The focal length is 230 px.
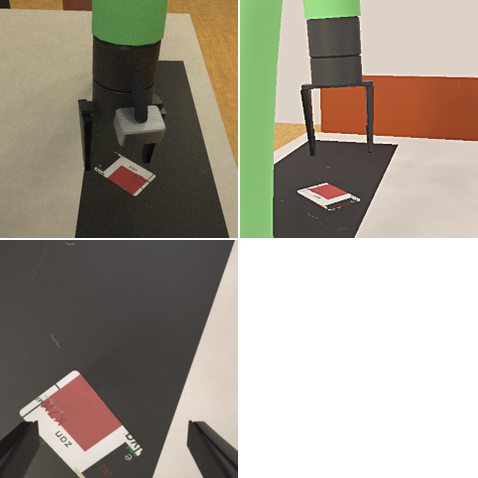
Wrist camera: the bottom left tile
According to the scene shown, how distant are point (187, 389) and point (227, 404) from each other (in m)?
0.035

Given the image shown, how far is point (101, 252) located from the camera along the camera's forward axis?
0.151 m

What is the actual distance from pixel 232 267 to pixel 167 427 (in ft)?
0.411

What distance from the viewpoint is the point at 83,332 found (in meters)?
0.162

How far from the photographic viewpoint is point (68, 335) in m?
0.162

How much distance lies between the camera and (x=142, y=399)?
6.97 inches

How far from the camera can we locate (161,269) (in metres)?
0.157

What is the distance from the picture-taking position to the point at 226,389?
181mm

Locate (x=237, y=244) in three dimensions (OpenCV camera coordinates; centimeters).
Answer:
(7.9, -7.7, 15.7)

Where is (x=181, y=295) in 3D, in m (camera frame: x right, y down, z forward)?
(0.043, -0.044, 0.162)

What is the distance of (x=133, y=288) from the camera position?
0.158 meters

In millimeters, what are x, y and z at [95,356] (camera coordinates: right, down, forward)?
(-17, -2, 167)

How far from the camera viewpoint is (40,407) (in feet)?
0.563

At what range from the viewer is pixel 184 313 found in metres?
0.165

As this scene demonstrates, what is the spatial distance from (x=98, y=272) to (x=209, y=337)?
91 mm

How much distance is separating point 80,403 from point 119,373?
37mm
